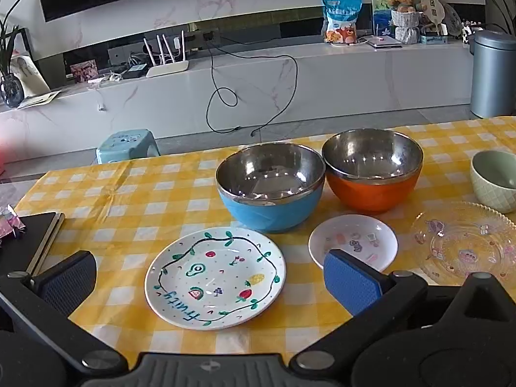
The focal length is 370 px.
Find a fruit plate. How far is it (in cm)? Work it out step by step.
Pixel: (215, 277)
Opposite edges: (144, 292), (286, 264)
Size in the image = sqrt((286 - 144)**2 + (292 - 264)**2) = 145 px
Real size ~ 15.1 cm
Depth = focal length * real size / size in the image = 370 * 15.1 / 145 = 38.5 cm
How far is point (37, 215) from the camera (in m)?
0.52
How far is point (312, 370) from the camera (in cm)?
5.7
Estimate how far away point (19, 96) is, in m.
1.82
